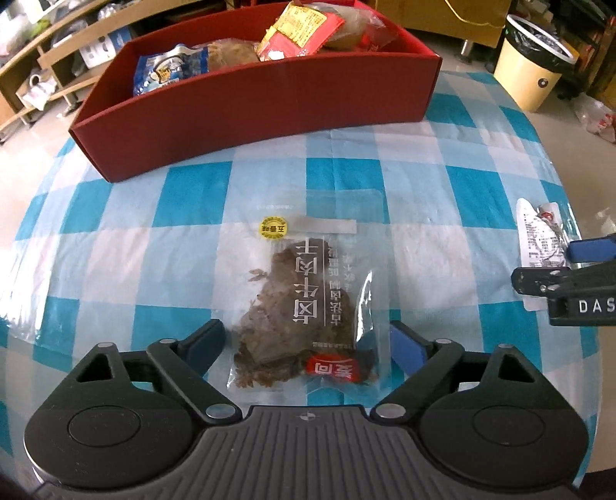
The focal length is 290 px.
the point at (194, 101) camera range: 0.157 metres
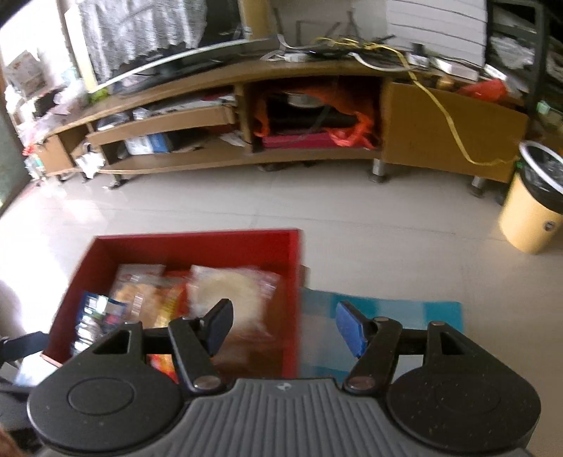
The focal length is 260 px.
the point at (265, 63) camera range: 0.649 metres
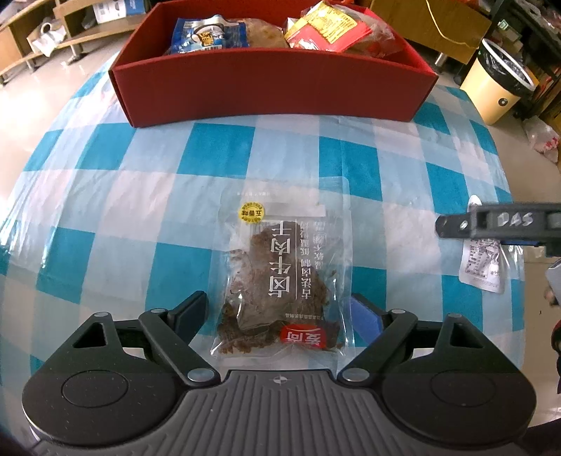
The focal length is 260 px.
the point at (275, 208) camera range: 0.174 metres
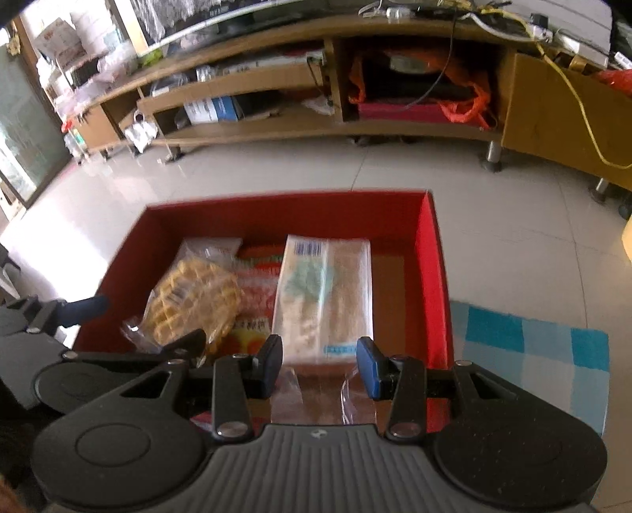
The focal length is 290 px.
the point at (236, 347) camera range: 0.211 metres
